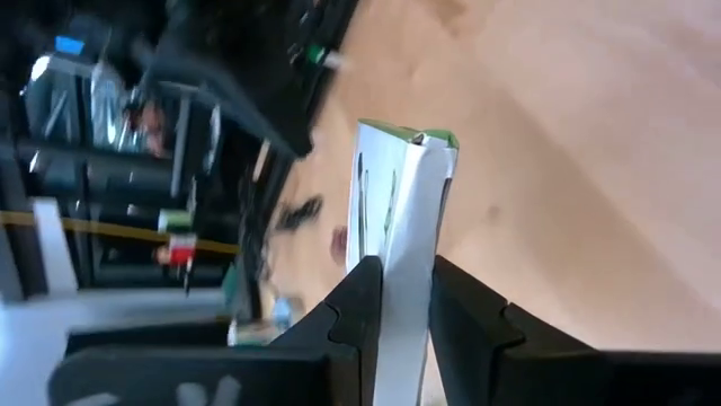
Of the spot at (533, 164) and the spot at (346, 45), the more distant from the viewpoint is the spot at (346, 45).
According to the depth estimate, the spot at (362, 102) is 0.369 m from the camera.
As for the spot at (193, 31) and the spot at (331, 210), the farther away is the spot at (331, 210).
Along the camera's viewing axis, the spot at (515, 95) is 0.206 m out.
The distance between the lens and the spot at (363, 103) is 0.366 m.
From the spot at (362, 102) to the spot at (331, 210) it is 0.123 m.
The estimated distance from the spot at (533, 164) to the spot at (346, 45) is 0.293 m.
